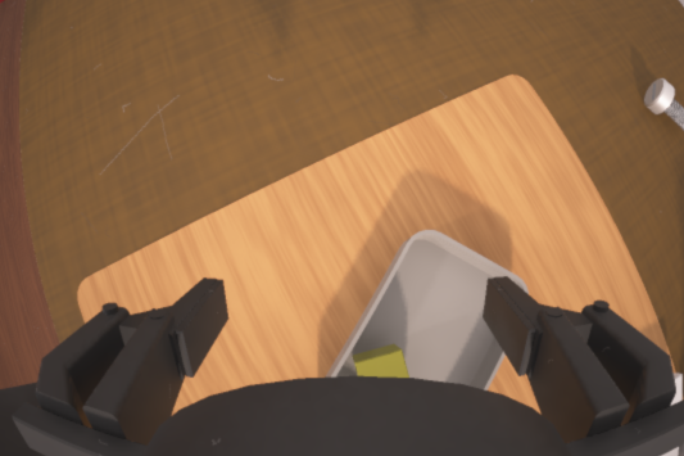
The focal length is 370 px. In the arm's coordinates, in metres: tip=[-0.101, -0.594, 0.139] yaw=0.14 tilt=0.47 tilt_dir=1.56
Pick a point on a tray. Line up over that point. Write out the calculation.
Tray: pixel (431, 314)
Going straight down, the gripper lands at: (343, 299)
Gap right in the image ~ 0.047 m
Gap up in the image ~ -0.010 m
Image right, in the arm's axes = (cos(yaw), sin(yaw)) = (cos(0.14), sin(0.14)) = (0.990, 0.140)
Image up, in the arm's axes = (-sin(yaw), cos(yaw)) = (-0.140, 0.990)
Move = gap right * image right + gap up * image up = 0.047 * (0.990, 0.140) + (-0.010) * (-0.140, 0.990) = (0.048, -0.003) m
Goal = tip + move = (-0.101, -0.594) + (0.048, -0.003) = (-0.053, -0.597) m
Length of the move = sqrt(0.048**2 + (-0.003)**2) = 0.048 m
Lined up already (within 0.02 m)? 0.048 >= 0.02, so no
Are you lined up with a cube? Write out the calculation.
Cube: pixel (381, 362)
Going straight down, the gripper lands at: (343, 299)
Gap right in the image ~ 0.016 m
Gap up in the image ~ -0.031 m
Image right, in the arm's axes = (cos(yaw), sin(yaw)) = (cos(0.14), sin(0.14)) = (0.990, 0.140)
Image up, in the arm's axes = (-sin(yaw), cos(yaw)) = (-0.140, 0.990)
Move = gap right * image right + gap up * image up = 0.016 * (0.990, 0.140) + (-0.031) * (-0.140, 0.990) = (0.020, -0.028) m
Goal = tip + move = (-0.101, -0.594) + (0.020, -0.028) = (-0.081, -0.622) m
Length of the move = sqrt(0.020**2 + (-0.028)**2) = 0.034 m
Lined up (within 0.02 m)? 0.034 >= 0.02, so no
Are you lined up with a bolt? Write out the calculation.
Bolt: pixel (666, 103)
Going straight down, the gripper lands at: (343, 299)
Gap right in the image ~ 0.266 m
Gap up in the image ~ 0.130 m
Image right, in the arm's axes = (cos(yaw), sin(yaw)) = (cos(0.14), sin(0.14)) = (0.990, 0.140)
Image up, in the arm's axes = (-sin(yaw), cos(yaw)) = (-0.140, 0.990)
Move = gap right * image right + gap up * image up = 0.266 * (0.990, 0.140) + 0.130 * (-0.140, 0.990) = (0.245, 0.166) m
Goal = tip + move = (-0.101, -0.594) + (0.245, 0.166) = (0.144, -0.428) m
Length of the move = sqrt(0.245**2 + 0.166**2) = 0.296 m
Lined up (within 0.02 m)? 0.296 >= 0.02, so no
